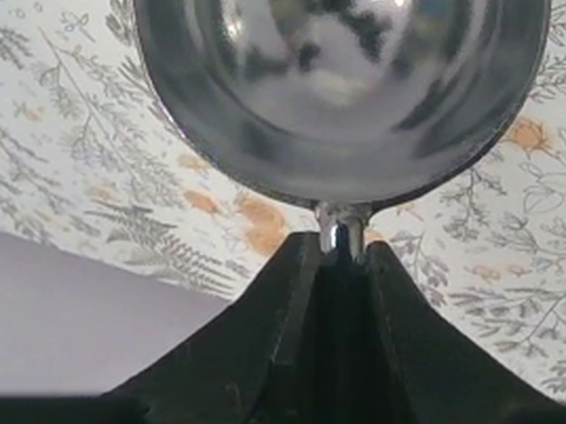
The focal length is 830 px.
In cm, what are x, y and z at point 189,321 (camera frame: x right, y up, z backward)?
(-7.2, -8.4, -66.1)

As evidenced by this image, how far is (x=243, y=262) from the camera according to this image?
0.548 m

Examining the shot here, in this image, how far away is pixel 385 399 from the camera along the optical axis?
3.44 inches

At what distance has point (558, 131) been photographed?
0.310 metres

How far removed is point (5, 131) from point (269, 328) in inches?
17.40

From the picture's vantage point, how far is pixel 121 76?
1.306 ft

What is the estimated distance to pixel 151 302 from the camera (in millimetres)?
672

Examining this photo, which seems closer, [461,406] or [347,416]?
[461,406]

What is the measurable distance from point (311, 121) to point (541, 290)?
344 millimetres

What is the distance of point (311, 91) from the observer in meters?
0.113

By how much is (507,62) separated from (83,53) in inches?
12.28

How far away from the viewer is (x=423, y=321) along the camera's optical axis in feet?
0.326

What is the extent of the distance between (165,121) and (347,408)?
322mm

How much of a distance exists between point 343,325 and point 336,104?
3.2 cm

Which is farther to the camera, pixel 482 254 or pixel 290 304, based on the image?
pixel 482 254

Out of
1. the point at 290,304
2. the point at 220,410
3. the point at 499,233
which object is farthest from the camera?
the point at 499,233

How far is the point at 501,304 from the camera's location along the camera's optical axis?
0.459m

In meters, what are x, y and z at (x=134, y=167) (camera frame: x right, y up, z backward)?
(-0.084, 0.026, -0.482)

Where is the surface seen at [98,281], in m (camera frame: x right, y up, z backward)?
(-0.147, -0.055, -0.686)

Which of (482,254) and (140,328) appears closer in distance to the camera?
(482,254)

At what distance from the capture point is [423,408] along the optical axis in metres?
0.073

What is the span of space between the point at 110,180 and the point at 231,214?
8.0 centimetres

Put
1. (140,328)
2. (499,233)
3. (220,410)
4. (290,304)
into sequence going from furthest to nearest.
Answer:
(140,328), (499,233), (290,304), (220,410)
